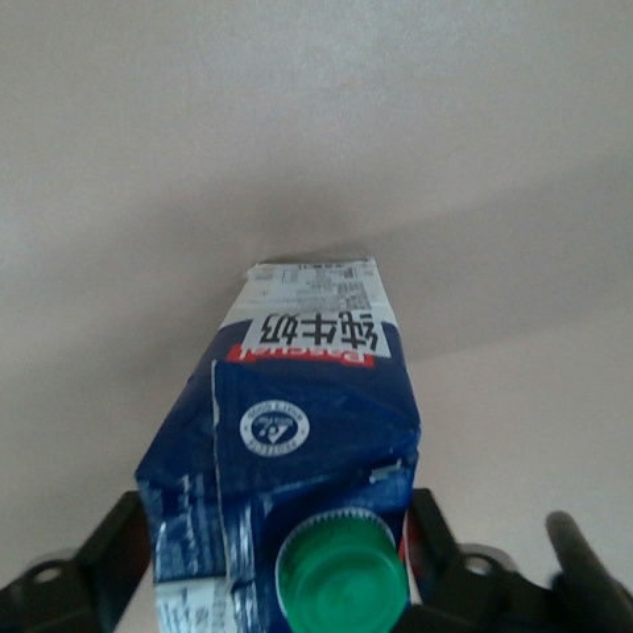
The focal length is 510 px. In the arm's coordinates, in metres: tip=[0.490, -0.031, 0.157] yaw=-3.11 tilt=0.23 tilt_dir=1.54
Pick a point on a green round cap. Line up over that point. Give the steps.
Green round cap: pixel (342, 580)
Going straight down, the gripper lands at: (278, 504)
Error right in the image ≈ 0.017 m
Error up in the image ≈ 0.013 m, ignoring height (the point only appears below the landing spot because of the viewpoint)
Image right, in the arm's axes = (cos(yaw), sin(yaw)) = (cos(-3.11), sin(-3.11)) = (-1.000, -0.032)
Image up, in the arm's axes = (-sin(yaw), cos(yaw)) = (0.032, -1.000)
Move = error right * image right + error up * image up = 0.017 * (-1.000, -0.032) + 0.013 * (0.032, -1.000) = (-0.017, -0.014) m
Target = tip + move = (0.490, -0.031) + (-0.017, -0.014) = (0.473, -0.045) m
Length of the move = sqrt((-0.017)^2 + (-0.014)^2) = 0.022 m
Already lined up (within 0.02 m)? 0.022 >= 0.02, so no
